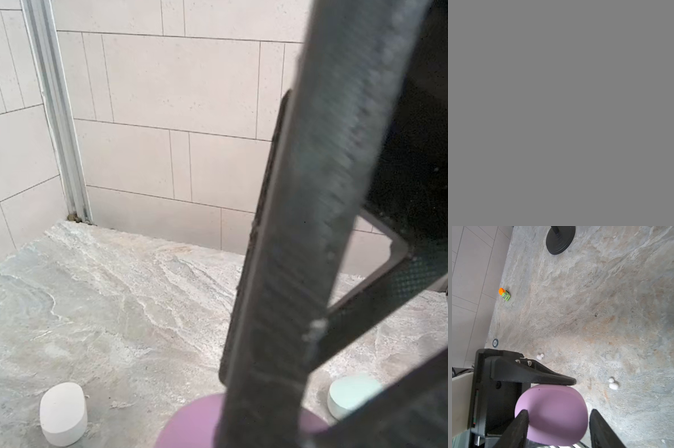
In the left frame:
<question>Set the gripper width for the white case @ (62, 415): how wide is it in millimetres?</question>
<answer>46 mm</answer>
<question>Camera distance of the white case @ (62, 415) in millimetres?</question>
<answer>366 mm</answer>
